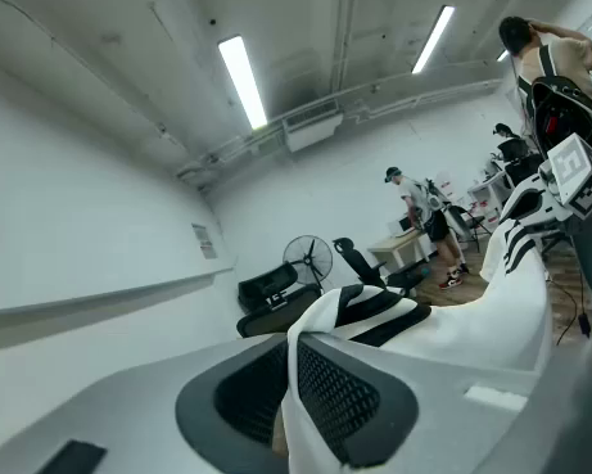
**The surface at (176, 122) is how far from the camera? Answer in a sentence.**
The camera is separated from the surface at (176, 122) by 2.01 metres.

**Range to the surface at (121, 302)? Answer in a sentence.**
The surface at (121, 302) has a depth from the camera of 1.15 metres.

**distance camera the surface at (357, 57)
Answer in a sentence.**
In camera coordinates, the surface at (357, 57) has a depth of 2.37 metres.

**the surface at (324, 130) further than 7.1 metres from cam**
no

